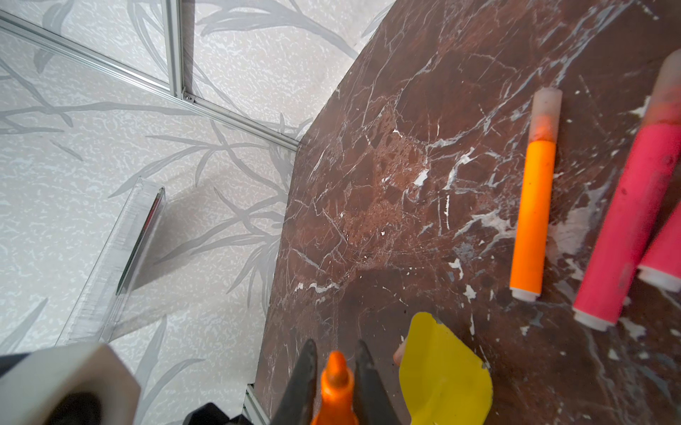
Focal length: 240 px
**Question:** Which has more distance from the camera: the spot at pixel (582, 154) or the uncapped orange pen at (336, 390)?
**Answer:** the spot at pixel (582, 154)

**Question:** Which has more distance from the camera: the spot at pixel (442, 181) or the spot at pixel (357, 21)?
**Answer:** the spot at pixel (357, 21)

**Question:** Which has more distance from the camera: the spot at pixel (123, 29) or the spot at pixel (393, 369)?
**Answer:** the spot at pixel (123, 29)

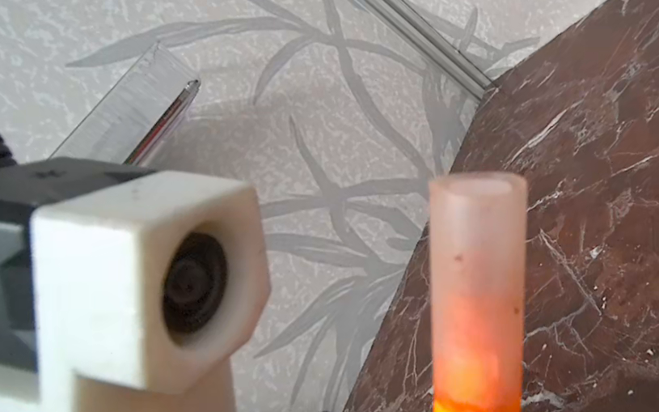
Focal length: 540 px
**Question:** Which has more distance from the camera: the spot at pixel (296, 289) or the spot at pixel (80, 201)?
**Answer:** the spot at pixel (296, 289)

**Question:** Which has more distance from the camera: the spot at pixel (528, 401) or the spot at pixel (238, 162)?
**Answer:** the spot at pixel (238, 162)

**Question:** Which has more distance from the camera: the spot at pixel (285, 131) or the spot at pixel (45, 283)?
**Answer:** the spot at pixel (285, 131)

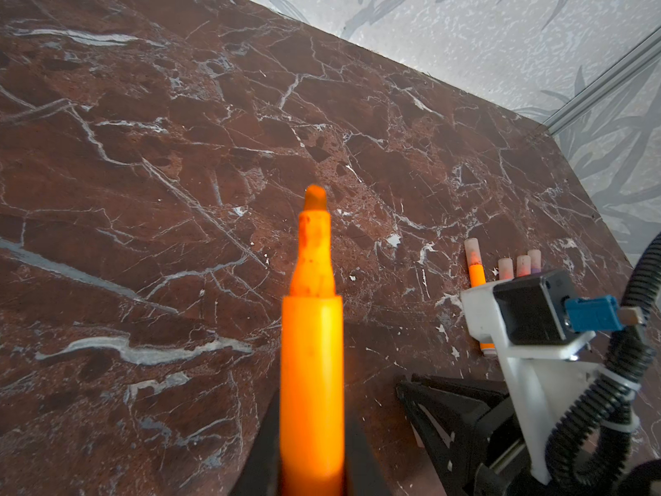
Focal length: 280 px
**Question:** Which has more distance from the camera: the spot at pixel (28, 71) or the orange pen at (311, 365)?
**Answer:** the spot at pixel (28, 71)

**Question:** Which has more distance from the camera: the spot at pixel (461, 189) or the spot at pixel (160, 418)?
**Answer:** the spot at pixel (461, 189)

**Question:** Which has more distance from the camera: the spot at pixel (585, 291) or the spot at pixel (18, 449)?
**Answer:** the spot at pixel (585, 291)

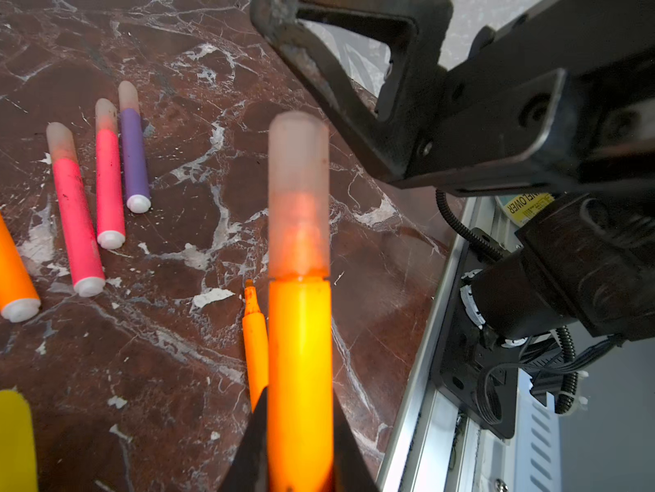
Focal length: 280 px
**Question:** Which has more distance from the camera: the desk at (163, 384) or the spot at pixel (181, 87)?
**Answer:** the spot at pixel (181, 87)

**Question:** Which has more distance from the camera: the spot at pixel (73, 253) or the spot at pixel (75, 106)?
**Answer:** the spot at pixel (75, 106)

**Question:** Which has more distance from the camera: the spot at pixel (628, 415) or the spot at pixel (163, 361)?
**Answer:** the spot at pixel (628, 415)

